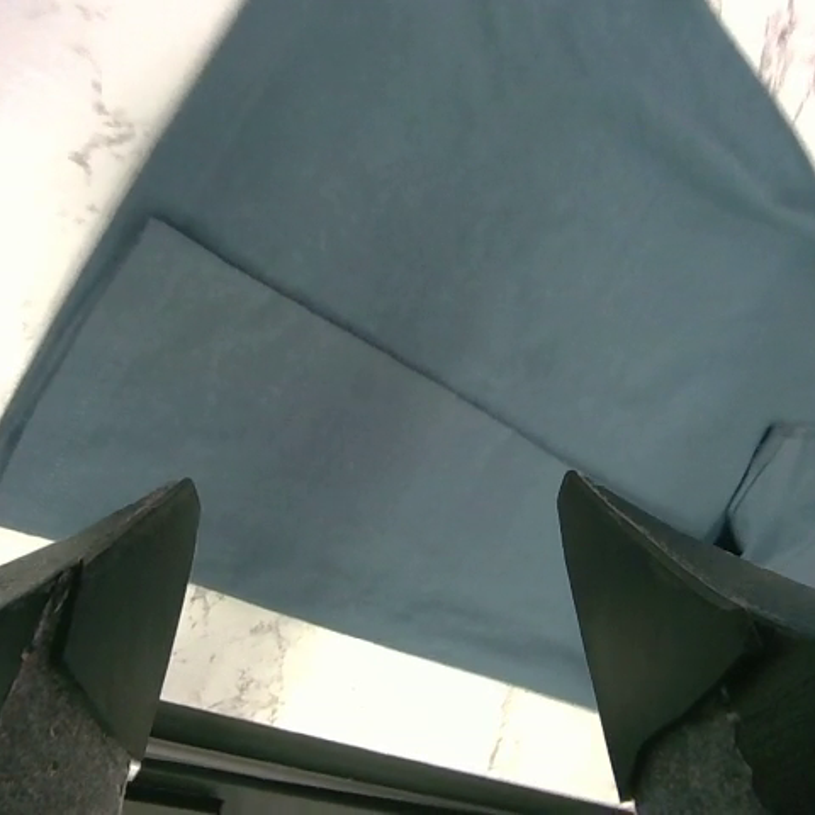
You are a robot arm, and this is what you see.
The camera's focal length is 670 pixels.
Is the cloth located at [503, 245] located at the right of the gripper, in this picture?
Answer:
Yes
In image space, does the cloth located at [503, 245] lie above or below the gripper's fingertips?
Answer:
Above
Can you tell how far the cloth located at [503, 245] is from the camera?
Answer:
308 millimetres
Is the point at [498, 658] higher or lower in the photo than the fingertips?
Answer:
Lower
